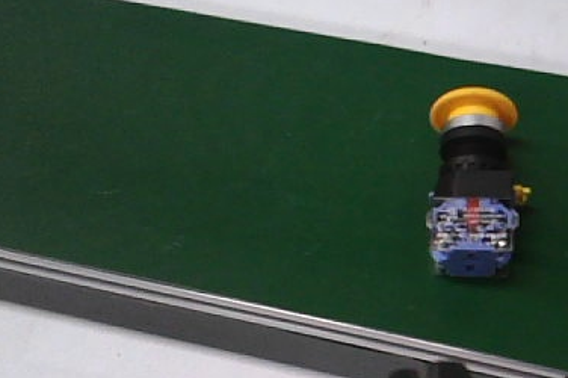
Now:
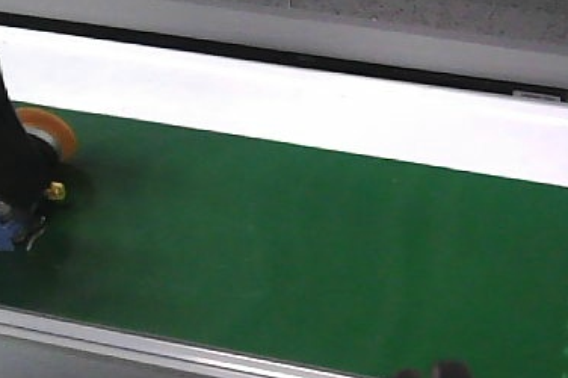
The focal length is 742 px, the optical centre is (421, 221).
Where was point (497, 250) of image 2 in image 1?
[518, 166]
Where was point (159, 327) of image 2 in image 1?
[151, 267]
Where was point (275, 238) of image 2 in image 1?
[271, 153]
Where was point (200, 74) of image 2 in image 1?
out of view
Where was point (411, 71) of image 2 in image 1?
out of view
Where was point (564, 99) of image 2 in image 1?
out of view
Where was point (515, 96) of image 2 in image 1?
out of view
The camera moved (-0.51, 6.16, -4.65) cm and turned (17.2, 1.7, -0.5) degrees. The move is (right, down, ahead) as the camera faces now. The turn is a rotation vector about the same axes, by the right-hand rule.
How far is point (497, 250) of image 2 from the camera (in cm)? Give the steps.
Match in image 1: (518, 166)
Lens distortion: small
Corrected for the turn = (518, 166) rotated by (-17.2, -1.7, 0.5) degrees = (497, 392)
Parallax in y = 392 - 250 = 142 px
Pixels from centre = 392 - 221 = 171 px
Depth = (focal length · move down - pixels from centre · move ahead) / parallax = (742 · 6.16 - 171 · (-4.65)) / 142 = (4570.72 - (-795.15)) / 142 = 5365.87 / 142 = 37.8 cm
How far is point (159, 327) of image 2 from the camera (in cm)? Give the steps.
Match in image 1: (151, 267)
Lens distortion: small
Corrected for the turn = (151, 267) rotated by (-17.2, -1.7, 0.5) degrees = (105, 501)
Parallax in y = 501 - 327 = 174 px
Pixels from centre = 501 - 221 = 280 px
Depth = (focal length · move down - pixels from centre · move ahead) / parallax = (742 · 6.16 - 280 · (-4.65)) / 174 = (4570.72 - (-1302)) / 174 = 5872.72 / 174 = 33.8 cm
